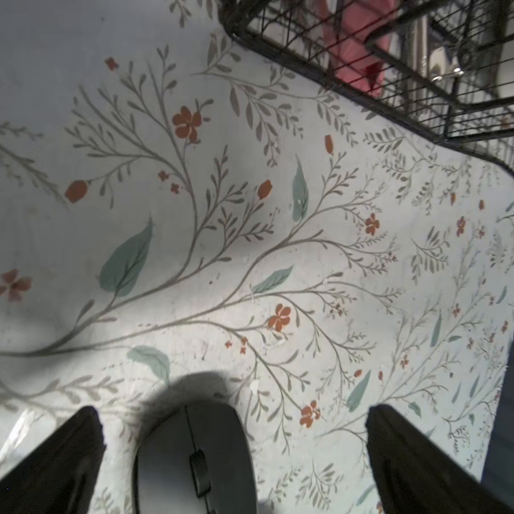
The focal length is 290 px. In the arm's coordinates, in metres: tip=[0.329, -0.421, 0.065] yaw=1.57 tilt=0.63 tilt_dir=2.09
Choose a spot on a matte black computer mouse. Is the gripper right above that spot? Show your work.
Matte black computer mouse: pixel (195, 462)
Spot straight below the gripper: (177, 355)
Error right in the image ≈ -0.001 m
Error up in the image ≈ -0.039 m
Image right, in the arm's axes = (cos(yaw), sin(yaw)) = (cos(1.57), sin(1.57)) = (0.001, 1.000)
Image up, in the arm's axes = (-sin(yaw), cos(yaw)) = (-1.000, 0.001)
Move = error right · image right + error up · image up = -0.001 · (0.001, 1.000) + (-0.039) · (-1.000, 0.001) = (0.039, -0.001) m
Goal = tip + move = (0.329, -0.421) + (0.039, -0.001) = (0.368, -0.422) m
Length of the move = √(0.039² + (-0.001)²) = 0.039 m
Lined up (within 0.02 m)? 0.039 ≥ 0.02, so no
